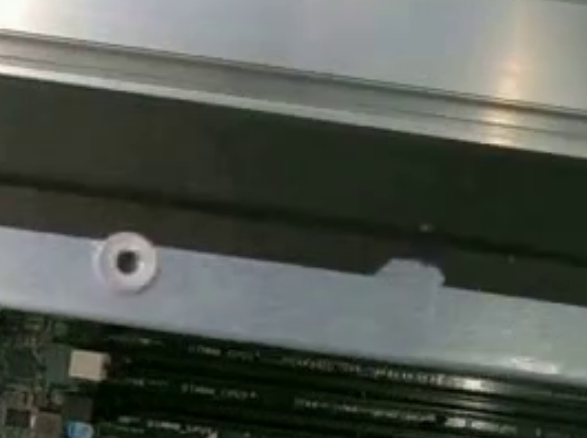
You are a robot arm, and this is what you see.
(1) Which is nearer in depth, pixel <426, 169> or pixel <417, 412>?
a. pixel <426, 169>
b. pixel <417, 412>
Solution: a
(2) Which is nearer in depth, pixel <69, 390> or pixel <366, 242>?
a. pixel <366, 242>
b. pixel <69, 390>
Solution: a
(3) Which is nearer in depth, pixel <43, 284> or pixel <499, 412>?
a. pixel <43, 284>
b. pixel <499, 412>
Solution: a
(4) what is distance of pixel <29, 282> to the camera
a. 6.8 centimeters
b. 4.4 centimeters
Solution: a
